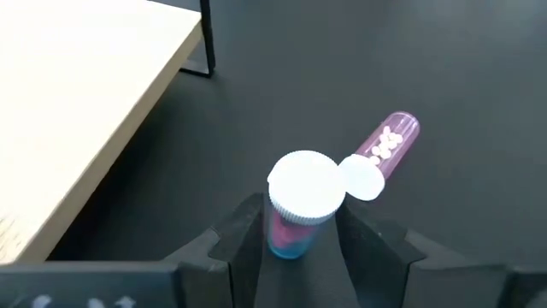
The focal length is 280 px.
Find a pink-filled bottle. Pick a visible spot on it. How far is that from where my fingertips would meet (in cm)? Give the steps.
Where the fingertips would meet: pixel (301, 205), depth ≈ 11.0 cm
Pink-filled bottle: pixel (367, 167), depth ≈ 15.0 cm
Forward = object depth - fingertip depth = 15.0 - 11.0 = 4.0 cm
Right of the fingertips ≈ 4.0 cm
Down from the fingertips ≈ -1.3 cm
Distance = sqrt(forward^2 + right^2 + down^2) = sqrt(4.0^2 + 4.0^2 + (-1.3)^2) = 5.8 cm
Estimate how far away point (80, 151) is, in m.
0.112
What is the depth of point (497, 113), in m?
0.215
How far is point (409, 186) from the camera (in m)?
0.171
